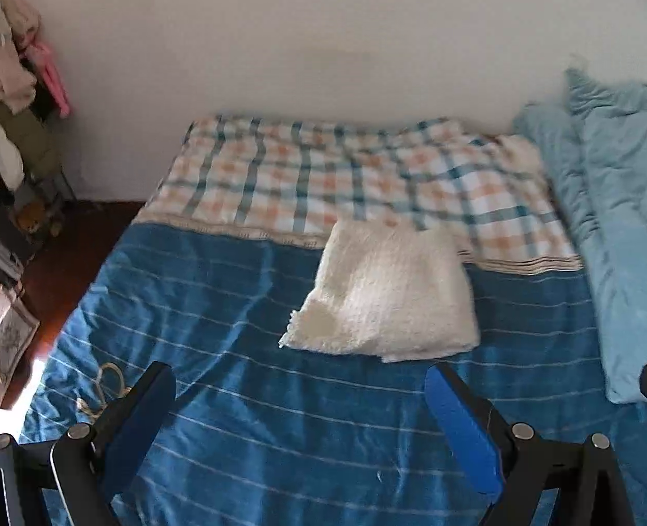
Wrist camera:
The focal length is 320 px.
Check whether the distance from the camera to the surface at <383, 436> is below 20 cm. Reply YES or NO.
NO

Checking: how far is the surface at <287, 319> from the surface at <138, 199>? In centimeters, please. No need to be exact. Leave out the unit.
120

Give the 3D distance separating the surface at <488, 261> and the surface at <426, 123>. In centimeters, please. No need to be exact. Leave out the unit.
50

